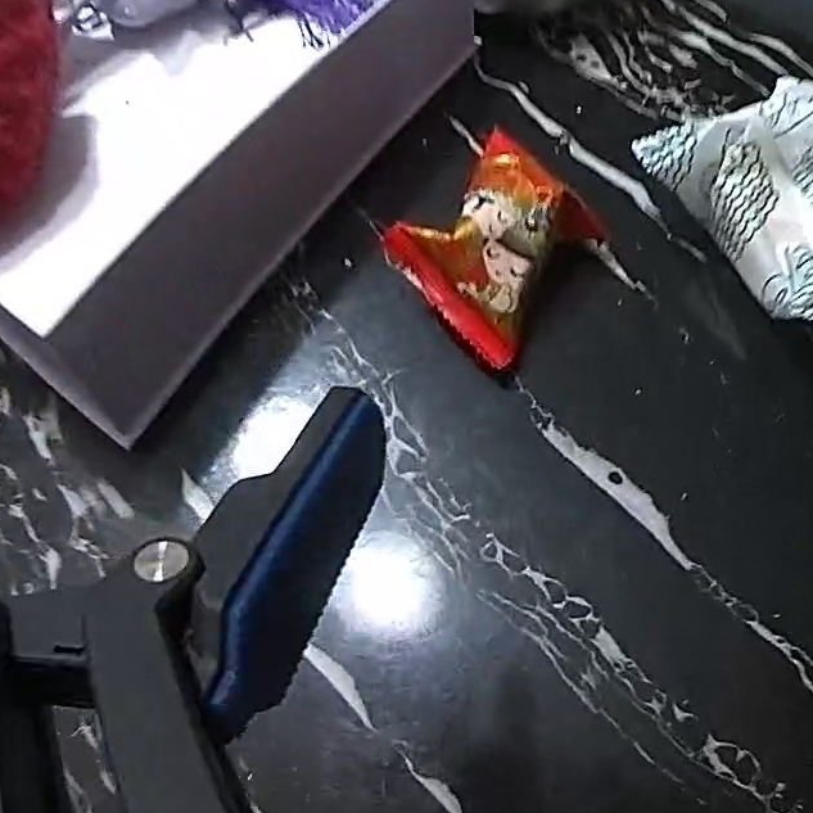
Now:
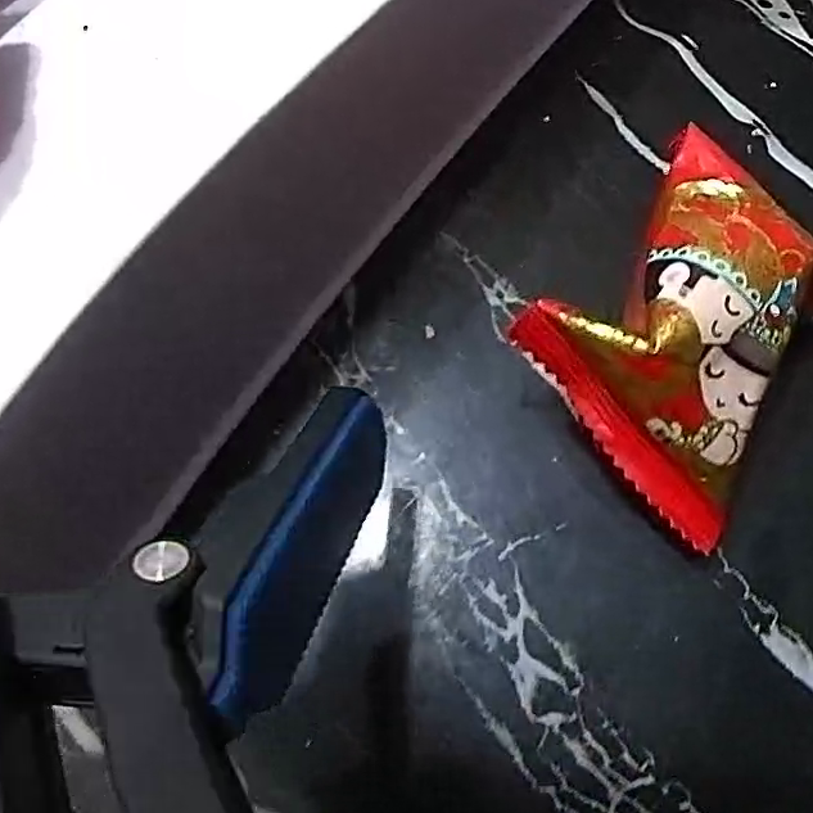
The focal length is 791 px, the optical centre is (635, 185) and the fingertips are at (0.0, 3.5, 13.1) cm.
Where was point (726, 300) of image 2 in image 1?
[498, 214]
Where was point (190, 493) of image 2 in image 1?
[203, 357]
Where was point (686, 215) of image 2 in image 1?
[484, 174]
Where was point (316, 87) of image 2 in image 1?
[265, 125]
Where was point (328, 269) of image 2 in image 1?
[286, 231]
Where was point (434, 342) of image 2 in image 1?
[351, 268]
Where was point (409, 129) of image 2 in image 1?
[331, 144]
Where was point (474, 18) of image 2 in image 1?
[370, 81]
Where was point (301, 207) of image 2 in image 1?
[268, 184]
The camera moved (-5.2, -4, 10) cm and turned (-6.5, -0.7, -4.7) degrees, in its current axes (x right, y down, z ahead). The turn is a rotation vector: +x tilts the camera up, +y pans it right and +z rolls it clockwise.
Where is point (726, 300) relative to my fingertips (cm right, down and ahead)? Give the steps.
Match in image 1: (498, 214)
Lens distortion: small
Corrected for the turn = (498, 214) rotated by (6.5, 0.7, 4.7) degrees = (509, 113)
Parallax in x = 509 - 726 = -217 px
Pixels from centre = 509 - 635 = -126 px
Depth = (focal length · move right - pixels from centre · move ahead) / parallax = (791 · (-5.2) - (-126) · 10) / (-217) = (-4113.2 - (-1260)) / (-217) = -2853.2 / (-217) = 13.1 cm
Right of the camera = (x - centre x) · depth / focal length = (726 - 635) · 13.1 / 791 = 1.5 cm
Down from the camera = (y - centre y) · depth / focal length = (300 - 185) · 13.1 / 791 = 1.9 cm
Offset = (right, down, depth) - fingertips = (1.5, 1.9, 13.1) - (0.0, 3.5, 13.1) = (1.5, -1.6, 0.0) cm
Between the fingers? maybe
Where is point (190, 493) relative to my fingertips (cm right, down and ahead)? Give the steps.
Match in image 1: (203, 357)
Lens distortion: too large to triangulate
Estimated depth ≈ 12.5 cm
Right of the camera ≈ -8.5 cm
Down from the camera ≈ 5.9 cm
Offset = (right, down, depth) - fingertips = (-8.5, 5.9, 12.5) - (0.0, 3.5, 13.1) = (-8.5, 2.4, -0.6) cm
Between the fingers? no
